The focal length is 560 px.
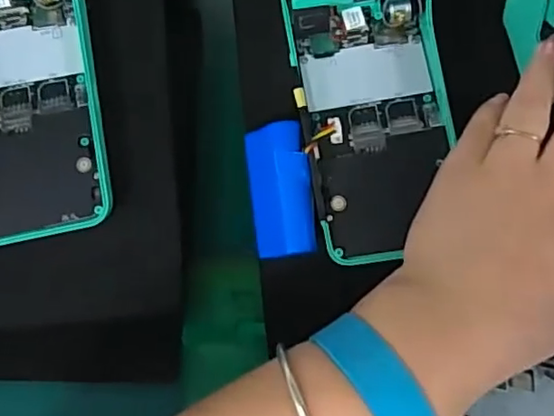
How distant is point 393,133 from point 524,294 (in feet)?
0.314

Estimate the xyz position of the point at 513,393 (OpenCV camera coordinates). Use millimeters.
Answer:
(126, 95, 334)

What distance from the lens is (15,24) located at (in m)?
0.286

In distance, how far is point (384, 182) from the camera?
29.3 cm

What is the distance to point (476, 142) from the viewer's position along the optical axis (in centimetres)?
27.1

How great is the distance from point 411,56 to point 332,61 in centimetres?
4.2

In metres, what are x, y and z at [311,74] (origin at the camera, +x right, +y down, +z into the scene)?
(0.019, -0.075, 0.305)

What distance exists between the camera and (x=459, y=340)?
9.48 inches

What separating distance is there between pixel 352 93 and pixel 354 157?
0.035 m

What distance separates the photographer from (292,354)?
0.239m

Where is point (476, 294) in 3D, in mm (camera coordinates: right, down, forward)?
(80, 32, 243)

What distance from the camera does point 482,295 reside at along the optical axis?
0.243 metres

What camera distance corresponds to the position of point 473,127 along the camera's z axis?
0.280 meters

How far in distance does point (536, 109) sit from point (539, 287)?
0.080 m

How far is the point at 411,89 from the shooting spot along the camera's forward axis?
0.301 metres

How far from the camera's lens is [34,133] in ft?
1.007

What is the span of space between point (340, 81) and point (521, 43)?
9.7cm

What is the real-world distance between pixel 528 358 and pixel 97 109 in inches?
8.88
